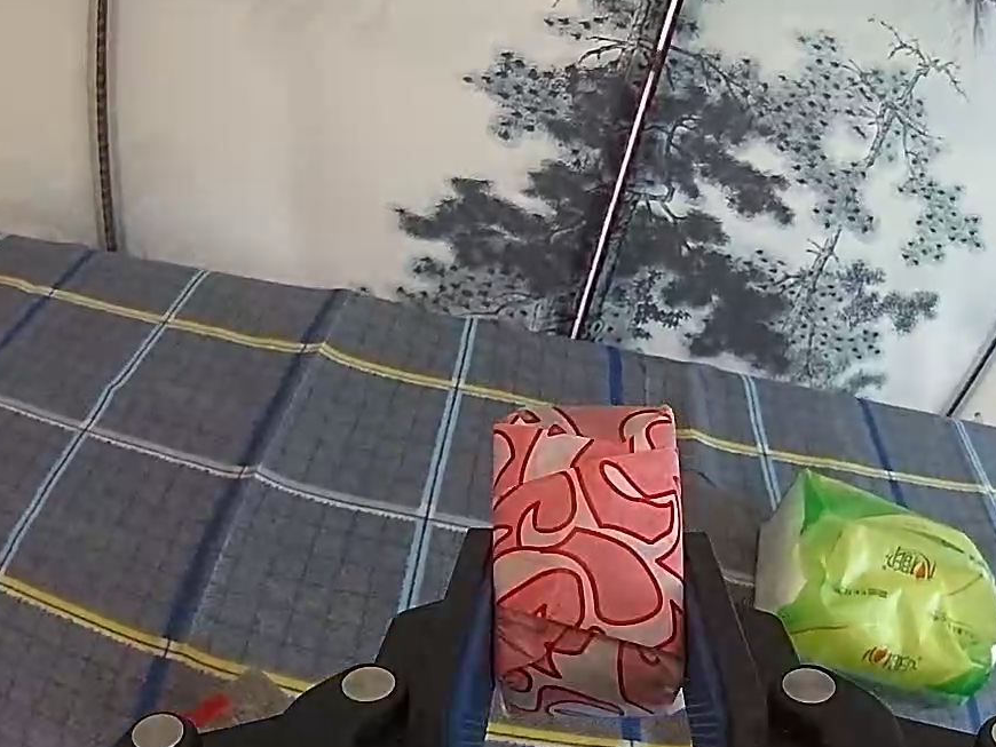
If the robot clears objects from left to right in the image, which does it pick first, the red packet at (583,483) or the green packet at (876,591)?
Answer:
the red packet
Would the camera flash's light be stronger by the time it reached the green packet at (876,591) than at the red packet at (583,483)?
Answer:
no
